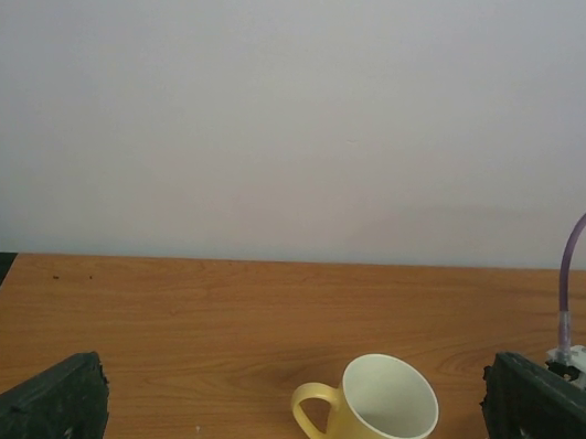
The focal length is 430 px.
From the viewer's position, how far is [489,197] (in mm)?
658

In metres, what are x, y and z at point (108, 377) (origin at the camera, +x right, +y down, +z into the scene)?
(-0.185, 0.159, 0.428)

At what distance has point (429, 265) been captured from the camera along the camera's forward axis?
713mm

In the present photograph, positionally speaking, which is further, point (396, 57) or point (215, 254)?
point (215, 254)

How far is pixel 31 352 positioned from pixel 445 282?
0.558m

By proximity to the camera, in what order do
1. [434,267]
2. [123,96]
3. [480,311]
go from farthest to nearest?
[434,267] → [480,311] → [123,96]

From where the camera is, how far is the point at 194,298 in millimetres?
540

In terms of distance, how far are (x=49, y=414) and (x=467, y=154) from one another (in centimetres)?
61.7

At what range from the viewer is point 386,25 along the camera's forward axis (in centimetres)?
48.7

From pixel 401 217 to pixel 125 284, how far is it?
396 millimetres

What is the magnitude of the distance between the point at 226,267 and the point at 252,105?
225 millimetres

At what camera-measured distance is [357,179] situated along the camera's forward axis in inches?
23.39

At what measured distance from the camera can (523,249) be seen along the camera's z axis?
735mm

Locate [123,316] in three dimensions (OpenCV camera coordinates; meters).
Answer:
(-0.196, 0.112, 0.495)

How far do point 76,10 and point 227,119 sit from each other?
187mm

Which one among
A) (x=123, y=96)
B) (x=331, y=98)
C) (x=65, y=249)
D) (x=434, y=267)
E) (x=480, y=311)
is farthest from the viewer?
(x=434, y=267)

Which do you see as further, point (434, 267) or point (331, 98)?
point (434, 267)

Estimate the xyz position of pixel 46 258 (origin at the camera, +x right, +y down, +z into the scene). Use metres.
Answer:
(-0.316, 0.050, 0.547)

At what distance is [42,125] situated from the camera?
1.574 ft

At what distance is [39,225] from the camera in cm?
54.7

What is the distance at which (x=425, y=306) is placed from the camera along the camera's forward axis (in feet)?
2.018

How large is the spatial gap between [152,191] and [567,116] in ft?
1.885

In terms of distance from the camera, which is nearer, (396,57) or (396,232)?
(396,57)
